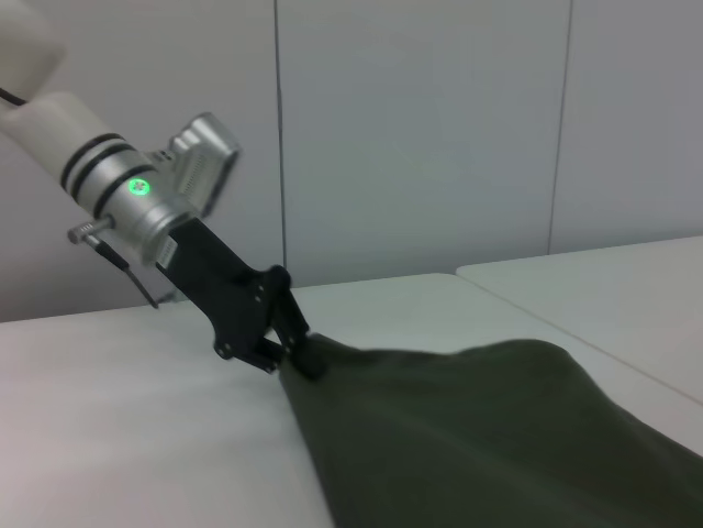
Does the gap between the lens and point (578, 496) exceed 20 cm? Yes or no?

yes

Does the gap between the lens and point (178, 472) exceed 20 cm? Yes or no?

yes

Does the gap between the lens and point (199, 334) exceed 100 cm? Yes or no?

no

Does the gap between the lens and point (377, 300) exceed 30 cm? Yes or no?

yes

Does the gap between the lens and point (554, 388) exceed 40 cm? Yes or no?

yes

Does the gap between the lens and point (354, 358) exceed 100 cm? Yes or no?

no

